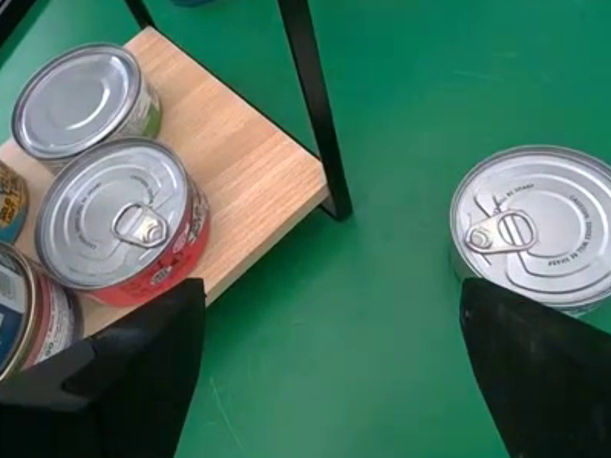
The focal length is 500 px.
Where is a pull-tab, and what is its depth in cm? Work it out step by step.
Position in the image: (146, 235)
Edge pixels: (132, 244), (150, 208)
Span in the image = √((150 - 132)² + (244 - 208)²) = 40 px
True span ≈ 2.0 cm
Distance from the camera = focal length · true span / span in the image = 500 · 2.0 / 40 = 25.0 cm
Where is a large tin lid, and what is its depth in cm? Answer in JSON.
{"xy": [548, 212], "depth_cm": 24.0}
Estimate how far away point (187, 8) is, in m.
0.43
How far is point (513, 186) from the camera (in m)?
0.25
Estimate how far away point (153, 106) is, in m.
0.30
